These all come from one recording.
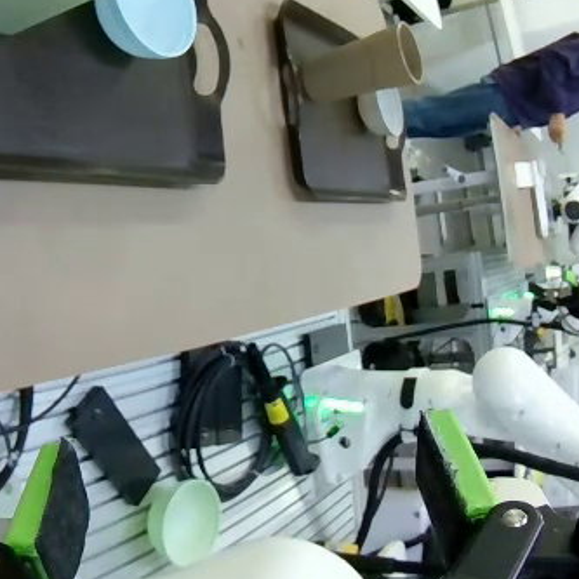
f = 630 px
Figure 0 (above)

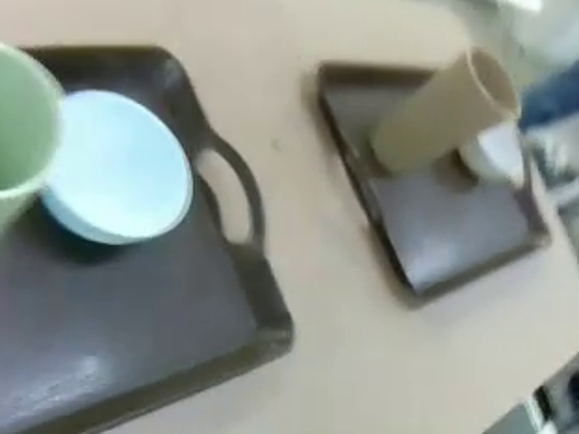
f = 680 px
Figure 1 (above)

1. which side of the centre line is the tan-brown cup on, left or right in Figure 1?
Right
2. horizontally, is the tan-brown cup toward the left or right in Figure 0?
Right
